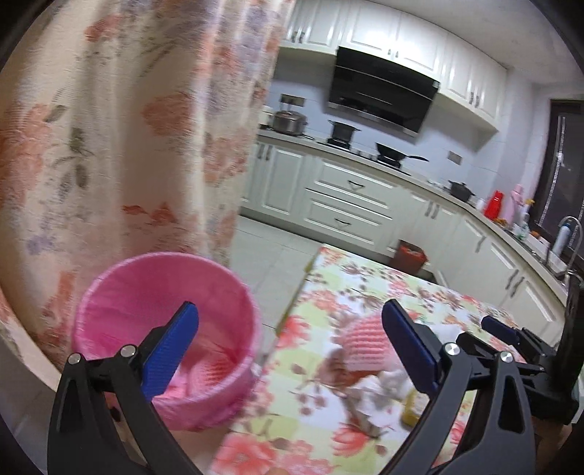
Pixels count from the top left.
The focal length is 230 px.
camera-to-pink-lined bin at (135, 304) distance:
12 inches.
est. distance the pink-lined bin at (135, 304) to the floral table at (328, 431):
14 inches.
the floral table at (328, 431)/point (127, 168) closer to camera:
The floral table at (328, 431).
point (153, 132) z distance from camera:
10 inches.
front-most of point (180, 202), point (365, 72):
Point (180, 202).
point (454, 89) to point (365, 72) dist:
32 inches.
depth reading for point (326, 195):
69 inches.
